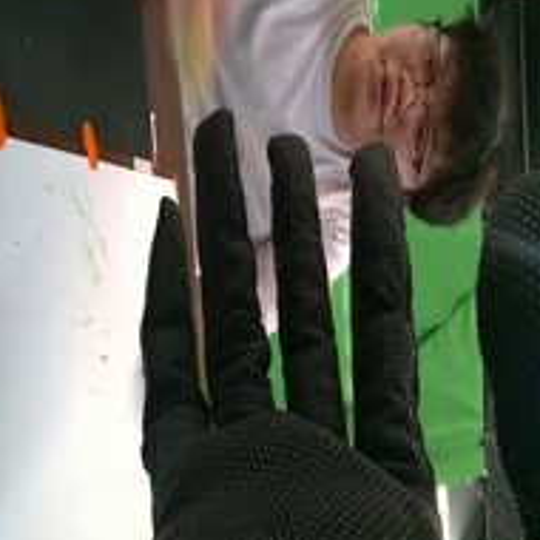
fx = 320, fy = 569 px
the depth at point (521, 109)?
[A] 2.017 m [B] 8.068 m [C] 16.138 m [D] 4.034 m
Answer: A
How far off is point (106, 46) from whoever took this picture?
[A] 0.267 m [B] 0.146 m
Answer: A
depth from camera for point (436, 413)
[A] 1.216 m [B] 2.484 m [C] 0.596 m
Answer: A
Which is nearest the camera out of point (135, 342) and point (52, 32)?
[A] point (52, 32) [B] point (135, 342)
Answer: A
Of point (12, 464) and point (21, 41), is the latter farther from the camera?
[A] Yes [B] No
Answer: A
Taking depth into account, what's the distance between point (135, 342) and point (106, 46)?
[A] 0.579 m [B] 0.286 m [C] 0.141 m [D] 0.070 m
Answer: C
